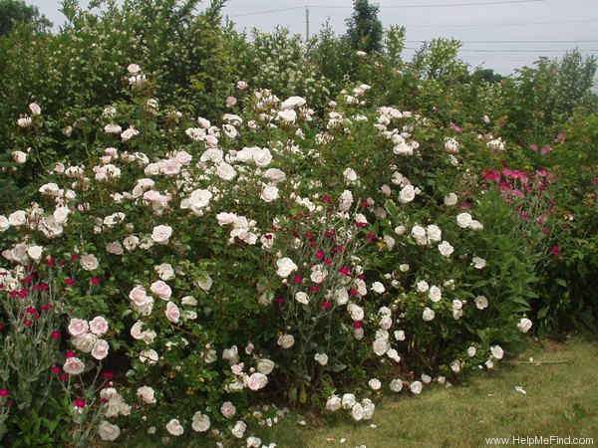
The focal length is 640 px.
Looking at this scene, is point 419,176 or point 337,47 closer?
point 419,176

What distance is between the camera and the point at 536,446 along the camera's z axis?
11.8 feet

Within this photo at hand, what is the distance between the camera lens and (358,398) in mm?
4027

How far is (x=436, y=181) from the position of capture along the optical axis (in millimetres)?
4906

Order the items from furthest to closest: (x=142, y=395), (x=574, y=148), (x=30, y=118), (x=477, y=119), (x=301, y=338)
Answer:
(x=477, y=119)
(x=574, y=148)
(x=30, y=118)
(x=301, y=338)
(x=142, y=395)

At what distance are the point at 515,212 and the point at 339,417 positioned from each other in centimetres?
231

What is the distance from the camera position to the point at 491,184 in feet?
16.6

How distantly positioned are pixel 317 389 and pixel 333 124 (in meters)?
1.92

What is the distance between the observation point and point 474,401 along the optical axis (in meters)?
4.17

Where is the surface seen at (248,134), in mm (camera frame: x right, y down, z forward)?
(-388, -688, 4898)

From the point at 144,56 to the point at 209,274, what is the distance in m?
3.74

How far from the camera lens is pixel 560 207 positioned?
5.45 metres

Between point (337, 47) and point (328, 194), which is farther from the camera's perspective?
point (337, 47)

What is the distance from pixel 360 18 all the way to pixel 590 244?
25.8 feet

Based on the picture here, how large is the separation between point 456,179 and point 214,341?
2.51 meters

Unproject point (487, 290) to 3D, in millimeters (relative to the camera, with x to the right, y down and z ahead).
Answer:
(1374, 482, 4621)

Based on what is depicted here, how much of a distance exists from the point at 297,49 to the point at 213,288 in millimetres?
5404

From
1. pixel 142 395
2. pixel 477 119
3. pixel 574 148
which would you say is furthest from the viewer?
pixel 477 119

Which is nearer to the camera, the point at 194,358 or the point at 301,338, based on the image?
the point at 194,358

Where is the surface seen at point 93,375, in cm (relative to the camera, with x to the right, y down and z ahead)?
(-126, 93, 388)

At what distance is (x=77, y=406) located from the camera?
2.81m

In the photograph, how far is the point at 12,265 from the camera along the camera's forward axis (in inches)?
141

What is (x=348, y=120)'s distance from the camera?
190 inches
